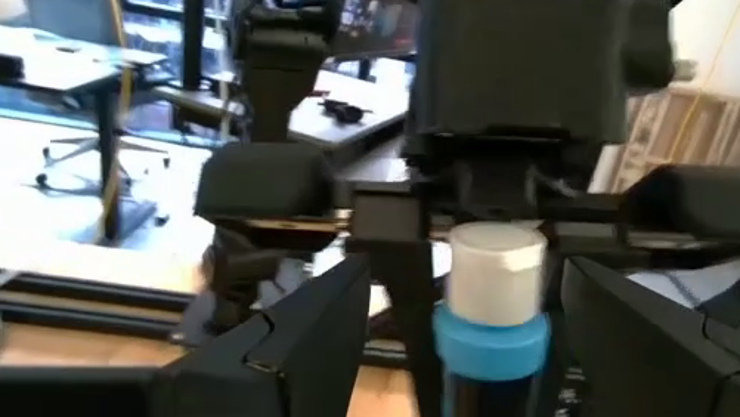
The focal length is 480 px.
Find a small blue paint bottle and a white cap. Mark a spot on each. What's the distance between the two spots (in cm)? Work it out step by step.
Small blue paint bottle: pixel (491, 321), depth: about 12.9 cm
White cap: pixel (494, 286), depth: about 12.6 cm
Offset in the image plane: about 1.0 cm
Depth offset = 12.9 - 12.6 = 0.3 cm
Straight-line distance = sqrt(offset in the image plane^2 + depth offset^2) = sqrt(1.0^2 + 0.3^2) = 1.0 cm
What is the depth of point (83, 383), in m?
0.035
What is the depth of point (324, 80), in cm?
136.0
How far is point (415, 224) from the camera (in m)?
0.146
